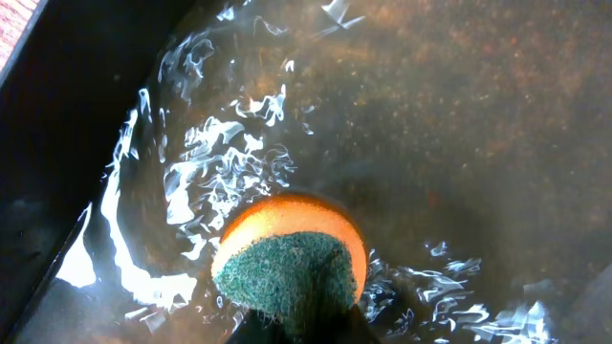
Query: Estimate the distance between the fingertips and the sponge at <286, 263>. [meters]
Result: 0.019
